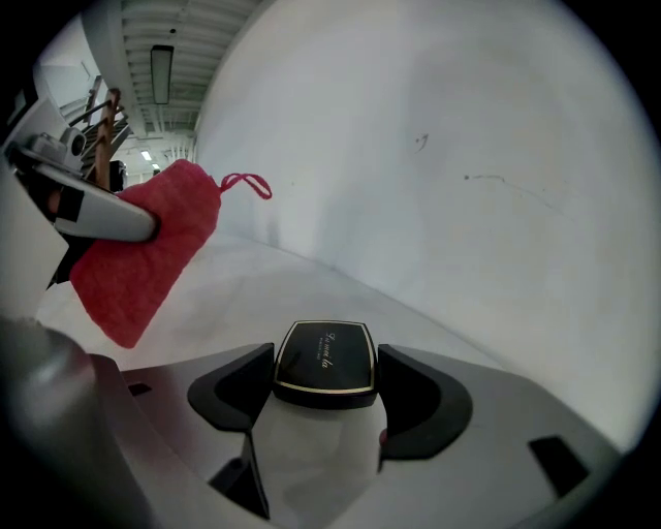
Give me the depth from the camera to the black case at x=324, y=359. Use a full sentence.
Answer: The black case at x=324, y=359 lies at roughly 0.100 m from the camera.
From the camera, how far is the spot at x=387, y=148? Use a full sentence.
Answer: The camera sees the spot at x=387, y=148 at a depth of 0.168 m.
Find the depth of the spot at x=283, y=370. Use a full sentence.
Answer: The spot at x=283, y=370 appears at a camera distance of 0.092 m.
